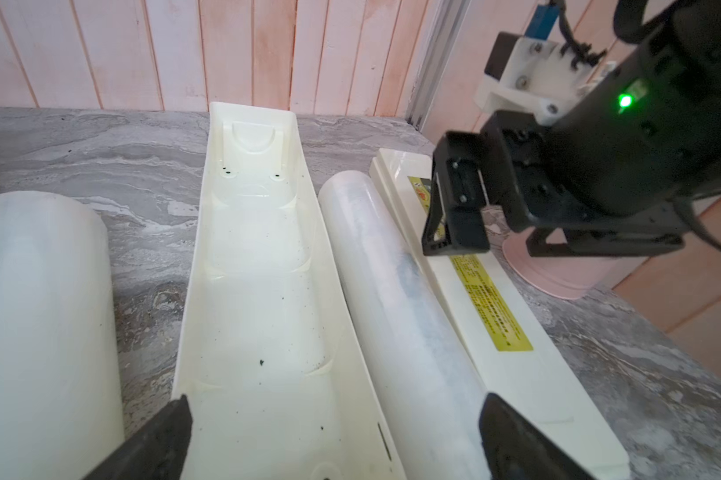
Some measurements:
Prompt: Side of the labelled lid at [490, 309] with respect to the end effector: left or right?
Response: right

Prompt: how far sideways is the slim plastic wrap roll at [399, 290] from the tool tip
Response: 0.043 meters to the right

Prompt: Align with the open dispenser trough at [257, 268]: left or right?
Response: left

Prompt: Please estimate how far the labelled lid at [490, 309] lies ahead of the gripper tips along its pointing axis.
Response: 0.117 meters

